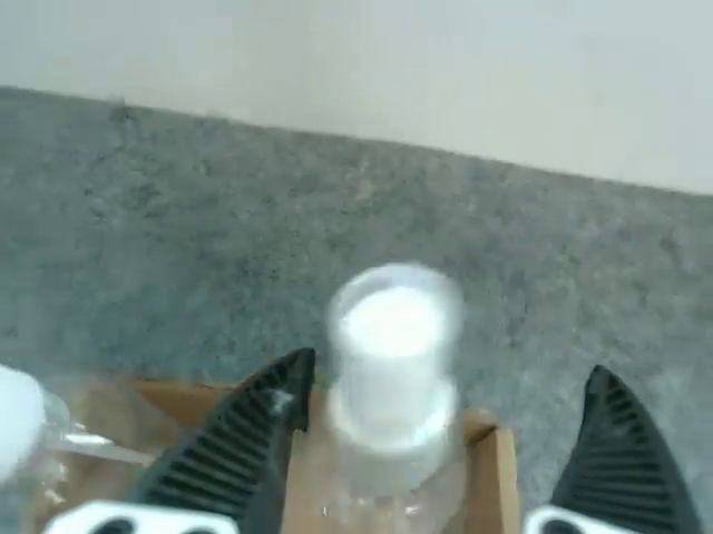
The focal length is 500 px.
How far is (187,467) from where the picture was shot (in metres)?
0.08

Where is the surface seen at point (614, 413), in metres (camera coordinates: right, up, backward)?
(0.044, -0.026, -0.091)

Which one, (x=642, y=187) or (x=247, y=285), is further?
(x=642, y=187)

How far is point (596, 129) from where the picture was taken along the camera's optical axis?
24.8 cm

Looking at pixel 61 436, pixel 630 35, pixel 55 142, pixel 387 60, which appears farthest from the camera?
pixel 55 142

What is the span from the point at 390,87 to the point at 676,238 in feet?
0.54

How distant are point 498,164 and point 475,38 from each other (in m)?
0.07

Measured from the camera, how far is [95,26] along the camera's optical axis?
26.3 cm

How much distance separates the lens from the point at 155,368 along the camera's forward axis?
223 mm

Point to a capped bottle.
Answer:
(396, 335)

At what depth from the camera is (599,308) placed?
0.769 feet

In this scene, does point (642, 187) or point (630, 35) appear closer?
point (630, 35)

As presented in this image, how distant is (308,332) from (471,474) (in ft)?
0.30

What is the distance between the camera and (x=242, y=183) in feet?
0.90

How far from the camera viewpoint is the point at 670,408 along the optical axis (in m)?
0.21

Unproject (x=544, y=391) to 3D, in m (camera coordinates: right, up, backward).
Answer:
(0.075, -0.053, -0.216)

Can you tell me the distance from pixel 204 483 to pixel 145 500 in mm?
13

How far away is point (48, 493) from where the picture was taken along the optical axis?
0.377 ft
